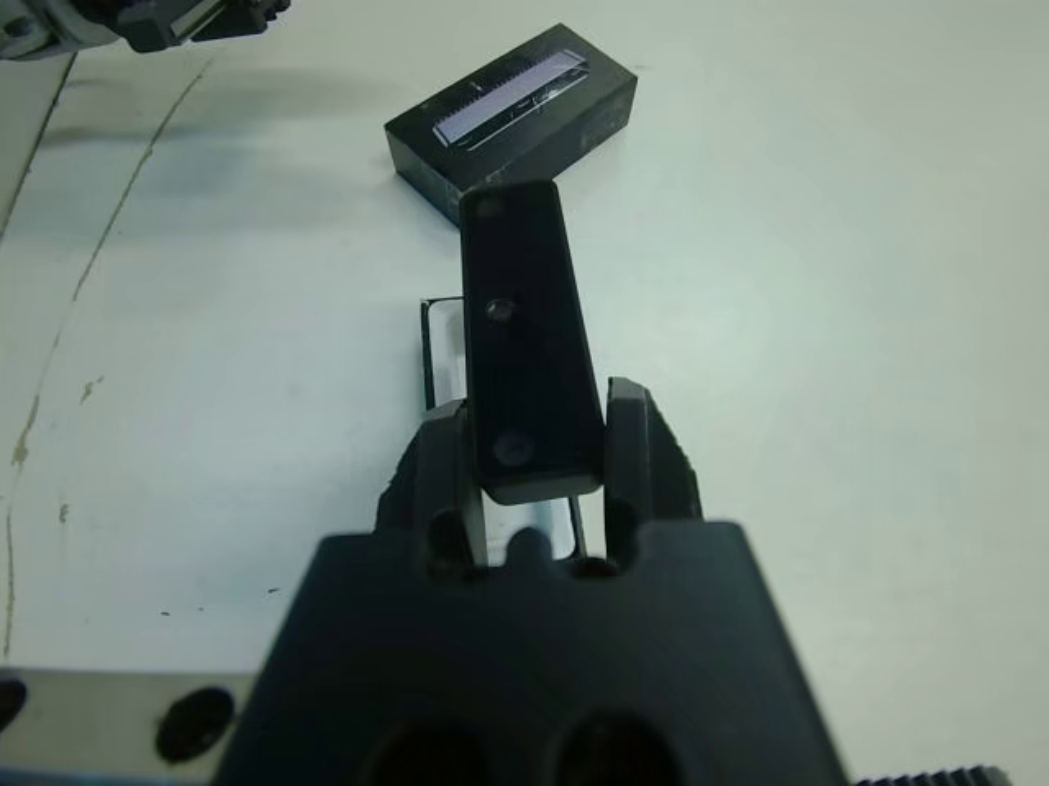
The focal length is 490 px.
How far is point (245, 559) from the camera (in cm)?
17.3
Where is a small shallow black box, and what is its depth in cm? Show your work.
Position in the image: (526, 115)
Edge pixels: (412, 182), (618, 64)
Size in the image = √((618 − 412)² + (182 − 64)²) = 237 px
True size ≈ 11.1 cm
Depth = focal length × true size ÷ size in the image = 490 × 11.1 ÷ 237 = 22.9 cm
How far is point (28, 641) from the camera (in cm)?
16.0
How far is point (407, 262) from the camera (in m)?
0.218
